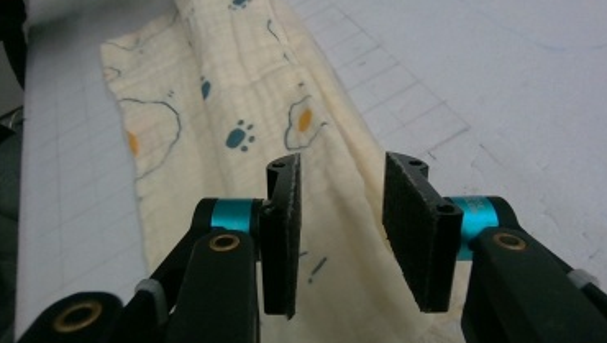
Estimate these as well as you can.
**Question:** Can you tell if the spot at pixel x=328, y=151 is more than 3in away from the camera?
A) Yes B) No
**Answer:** A)

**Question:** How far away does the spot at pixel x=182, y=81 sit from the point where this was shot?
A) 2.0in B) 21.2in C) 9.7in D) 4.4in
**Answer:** C)

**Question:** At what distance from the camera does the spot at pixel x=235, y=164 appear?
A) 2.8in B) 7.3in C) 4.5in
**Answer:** B)

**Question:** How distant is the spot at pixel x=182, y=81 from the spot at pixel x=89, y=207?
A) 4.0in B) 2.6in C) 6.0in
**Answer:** A)

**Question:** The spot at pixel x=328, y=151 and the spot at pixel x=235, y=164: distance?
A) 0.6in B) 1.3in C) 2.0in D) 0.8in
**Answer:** C)

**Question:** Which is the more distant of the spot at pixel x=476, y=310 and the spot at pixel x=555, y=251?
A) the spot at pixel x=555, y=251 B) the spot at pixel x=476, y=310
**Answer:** A)

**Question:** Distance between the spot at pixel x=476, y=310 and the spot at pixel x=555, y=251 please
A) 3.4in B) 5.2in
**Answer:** A)

